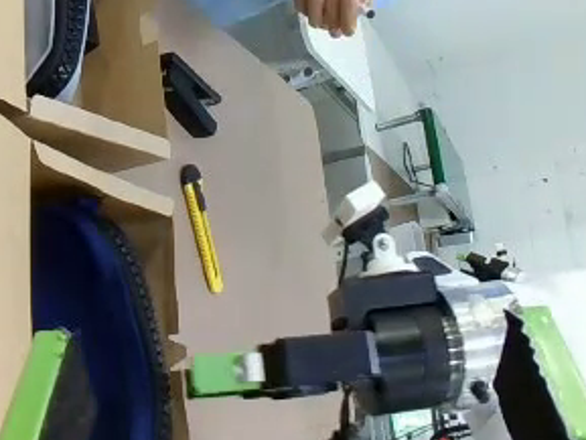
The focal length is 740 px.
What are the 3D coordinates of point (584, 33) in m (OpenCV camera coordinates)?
(1.646, -1.012, 3.810)

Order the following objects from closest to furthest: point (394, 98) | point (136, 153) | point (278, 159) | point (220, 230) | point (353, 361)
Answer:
point (353, 361) → point (136, 153) → point (220, 230) → point (278, 159) → point (394, 98)

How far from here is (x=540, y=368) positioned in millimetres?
117

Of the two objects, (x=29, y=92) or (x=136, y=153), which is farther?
(x=136, y=153)

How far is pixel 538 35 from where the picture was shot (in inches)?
152.55

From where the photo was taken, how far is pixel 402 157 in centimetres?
279.2

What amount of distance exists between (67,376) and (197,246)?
2.252 feet

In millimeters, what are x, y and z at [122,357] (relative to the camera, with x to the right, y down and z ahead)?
(-107, 89, 453)

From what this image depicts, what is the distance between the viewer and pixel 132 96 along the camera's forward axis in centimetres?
61.6

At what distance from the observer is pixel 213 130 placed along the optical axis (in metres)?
0.856

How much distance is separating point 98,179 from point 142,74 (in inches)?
5.98

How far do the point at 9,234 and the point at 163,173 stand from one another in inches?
14.96

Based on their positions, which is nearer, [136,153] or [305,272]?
[136,153]

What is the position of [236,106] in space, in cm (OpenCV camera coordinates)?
(-7.6, -15.3, 98.1)

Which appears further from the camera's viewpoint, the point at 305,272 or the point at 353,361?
the point at 305,272

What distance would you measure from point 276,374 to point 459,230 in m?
2.911

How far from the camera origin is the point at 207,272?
0.807 m

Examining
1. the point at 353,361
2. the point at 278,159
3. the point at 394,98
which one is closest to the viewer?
the point at 353,361

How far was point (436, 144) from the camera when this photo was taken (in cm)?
253.8

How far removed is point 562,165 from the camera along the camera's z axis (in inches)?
144.33

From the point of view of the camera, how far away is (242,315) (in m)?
0.883

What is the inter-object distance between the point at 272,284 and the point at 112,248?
51.9cm

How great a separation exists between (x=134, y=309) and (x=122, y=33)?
0.281 metres
